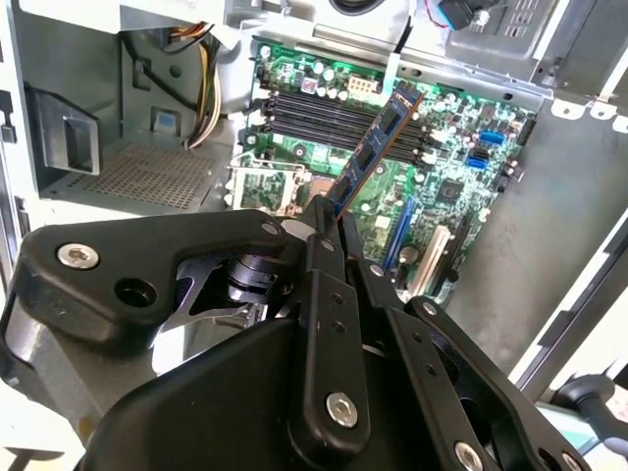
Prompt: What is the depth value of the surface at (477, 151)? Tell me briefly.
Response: The distance between the lens and the surface at (477, 151) is 0.339 m.

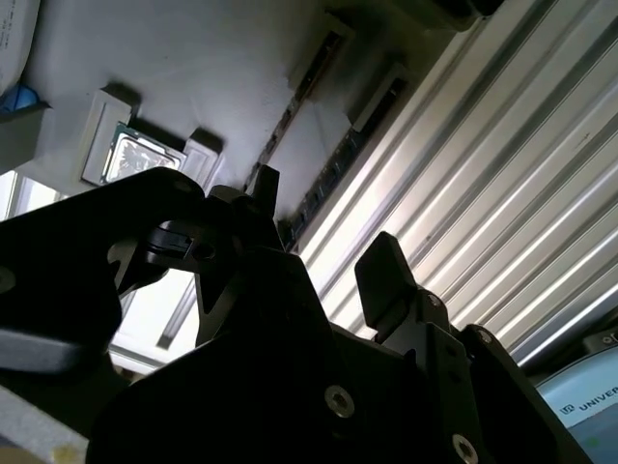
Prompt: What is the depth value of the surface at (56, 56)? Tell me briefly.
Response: The distance between the lens and the surface at (56, 56) is 0.184 m.

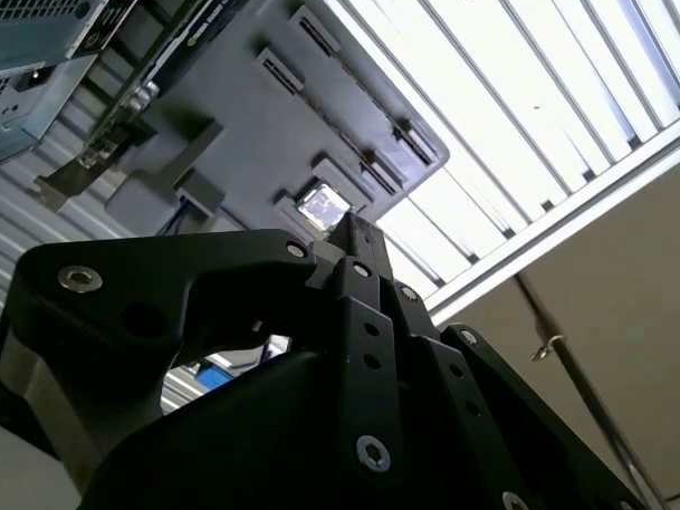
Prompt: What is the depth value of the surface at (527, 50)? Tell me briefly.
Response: The distance between the lens and the surface at (527, 50) is 0.319 m.

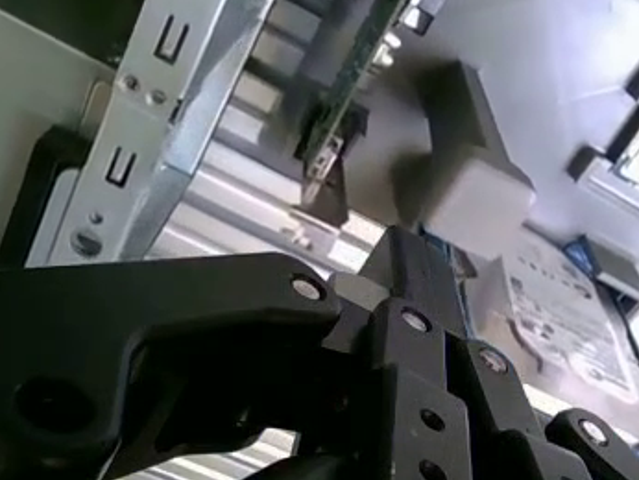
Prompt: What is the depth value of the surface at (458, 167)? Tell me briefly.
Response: The distance between the lens and the surface at (458, 167) is 0.223 m.

